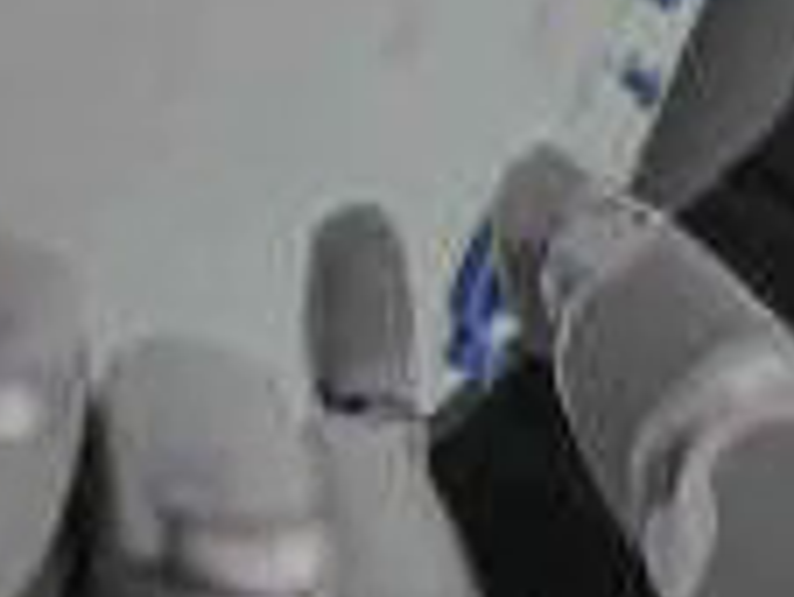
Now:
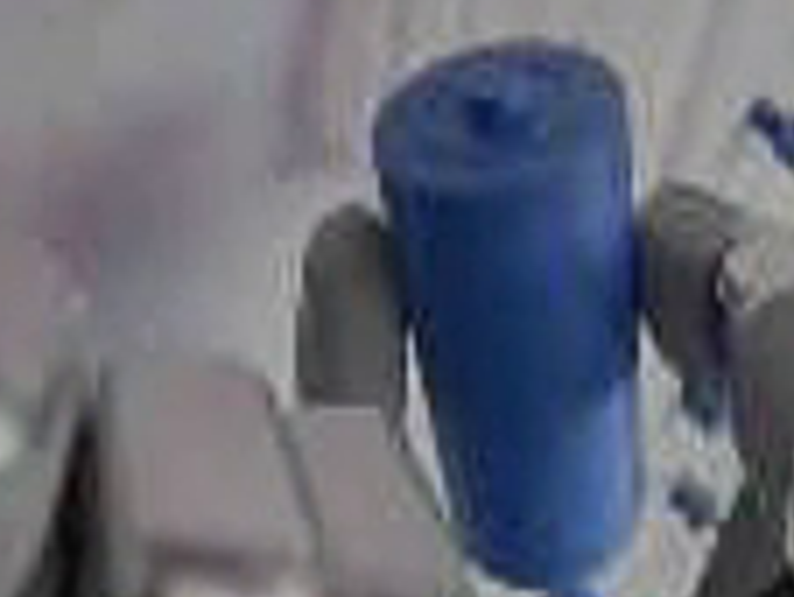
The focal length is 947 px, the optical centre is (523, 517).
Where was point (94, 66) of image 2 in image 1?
out of view
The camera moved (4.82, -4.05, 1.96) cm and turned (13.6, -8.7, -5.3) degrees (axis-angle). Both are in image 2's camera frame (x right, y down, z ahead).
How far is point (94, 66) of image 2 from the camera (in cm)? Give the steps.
Same point in image 1: out of view, so can't triangulate
Estimated depth ≈ 12.0 cm
